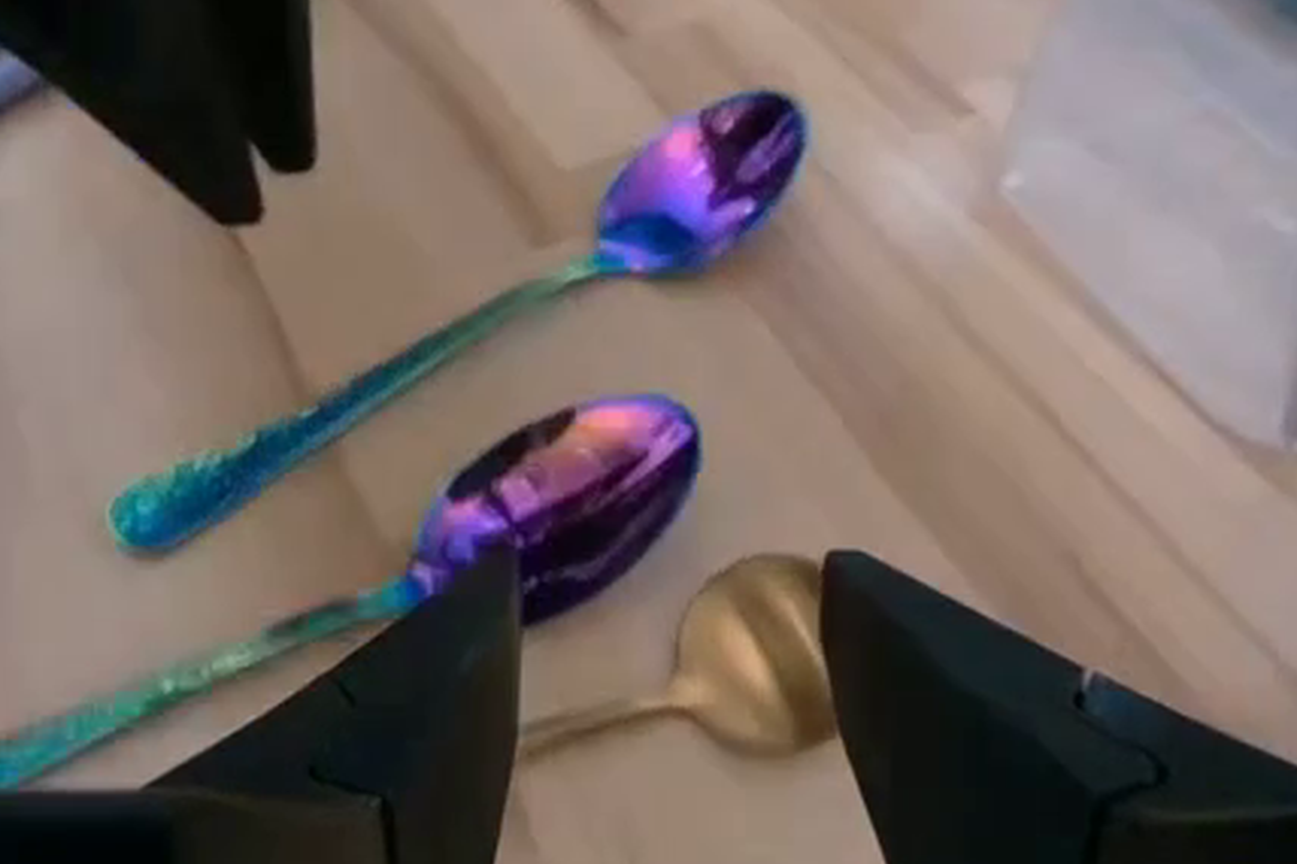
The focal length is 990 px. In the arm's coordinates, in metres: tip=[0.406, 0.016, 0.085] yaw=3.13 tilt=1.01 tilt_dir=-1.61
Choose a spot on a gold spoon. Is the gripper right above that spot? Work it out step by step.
Gold spoon: at (737, 638)
Where the gripper would land: (628, 821)
Error right in the picture ≈ 0.021 m
Error up in the picture ≈ 0.031 m
Picture right, in the arm's axes = (cos(yaw), sin(yaw)) = (cos(3.13), sin(3.13)) = (-1.000, 0.012)
Picture up, in the arm's axes = (-sin(yaw), cos(yaw)) = (-0.012, -1.000)
Move = error right × picture right + error up × picture up = 0.021 × (-1.000, 0.012) + 0.031 × (-0.012, -1.000) = (-0.021, -0.031) m
Target = tip + move = (0.406, 0.016) + (-0.021, -0.031) = (0.385, -0.015) m
Distance to move = √((-0.021)² + (-0.031)²) = 0.037 m
Lined up (within 0.02 m)? 0.037 ≥ 0.02, so no
